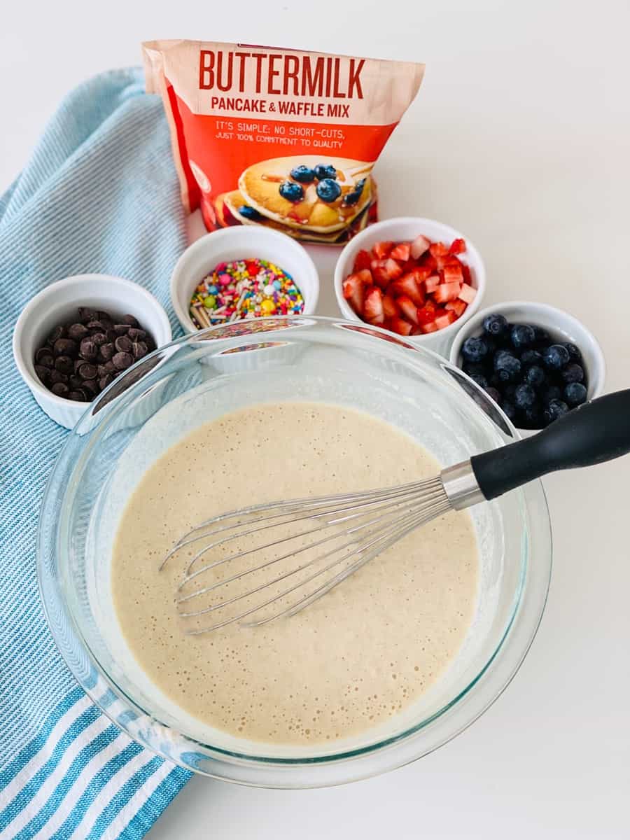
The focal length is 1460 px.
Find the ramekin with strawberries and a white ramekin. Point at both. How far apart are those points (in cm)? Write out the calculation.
Ramekin with strawberries: at (411, 280), depth ≈ 87.6 cm
White ramekin: at (66, 311), depth ≈ 86.5 cm
Offset across the image ≈ 20.7 cm
Depth offset = 87.6 - 86.5 = 1.1 cm
Total distance = √(offset across the image² + depth offset²) = √(20.7² + 1.1²) = 20.7 cm
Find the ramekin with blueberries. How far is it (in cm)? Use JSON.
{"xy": [526, 369], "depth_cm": 84.6}
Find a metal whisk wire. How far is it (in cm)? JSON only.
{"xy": [311, 523], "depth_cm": 80.4}
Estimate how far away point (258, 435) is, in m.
0.834
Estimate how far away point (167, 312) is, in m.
0.888
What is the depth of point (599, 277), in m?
0.915
